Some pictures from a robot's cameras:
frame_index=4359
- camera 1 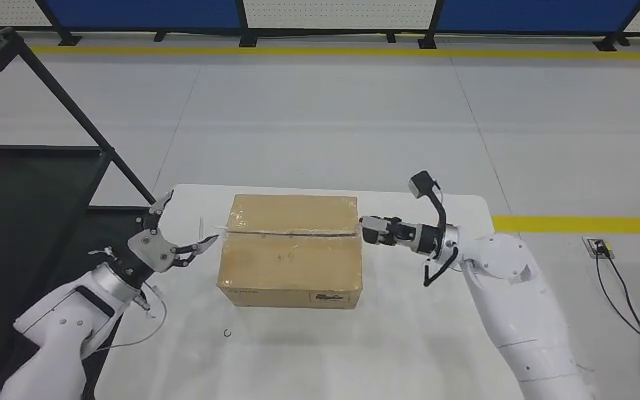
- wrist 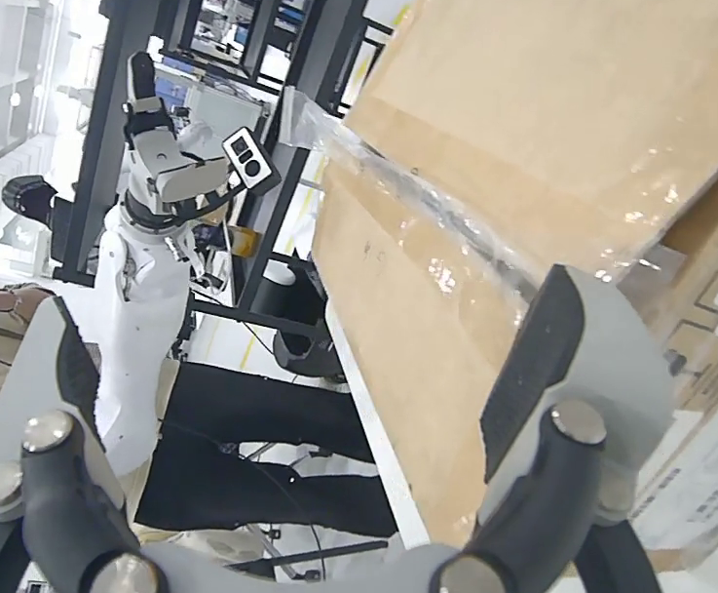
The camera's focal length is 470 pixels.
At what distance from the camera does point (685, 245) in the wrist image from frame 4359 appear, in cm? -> 13.3 cm
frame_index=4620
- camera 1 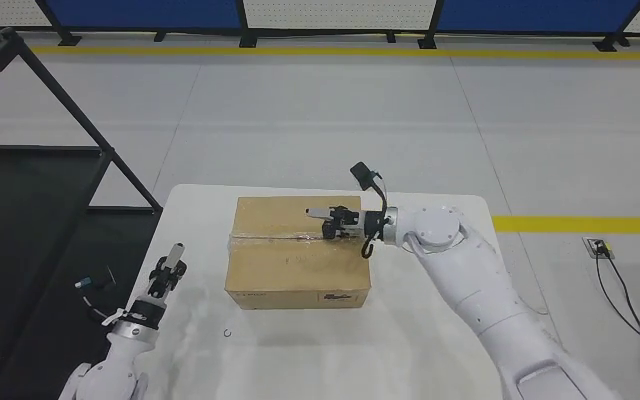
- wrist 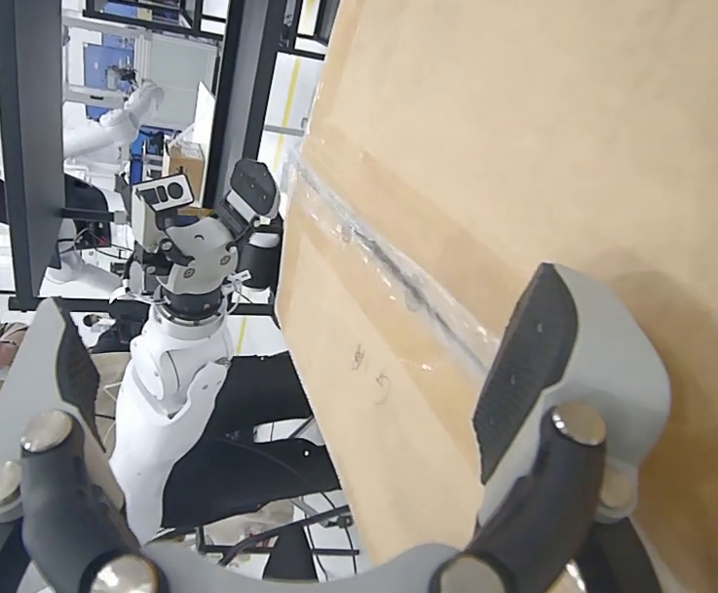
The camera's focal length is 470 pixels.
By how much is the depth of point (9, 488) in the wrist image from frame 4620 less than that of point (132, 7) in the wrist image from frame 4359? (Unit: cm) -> 57.9 cm
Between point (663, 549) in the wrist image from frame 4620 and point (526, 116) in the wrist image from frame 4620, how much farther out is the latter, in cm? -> 3.0 cm
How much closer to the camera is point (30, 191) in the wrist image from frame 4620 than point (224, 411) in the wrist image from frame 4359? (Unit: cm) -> 36.2 cm
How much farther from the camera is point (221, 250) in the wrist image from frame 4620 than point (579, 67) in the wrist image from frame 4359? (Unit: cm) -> 23.8 cm
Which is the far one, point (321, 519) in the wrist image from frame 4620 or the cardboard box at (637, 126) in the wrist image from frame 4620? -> Point (321, 519) in the wrist image from frame 4620
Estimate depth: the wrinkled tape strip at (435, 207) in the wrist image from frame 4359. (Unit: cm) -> 22.2 cm
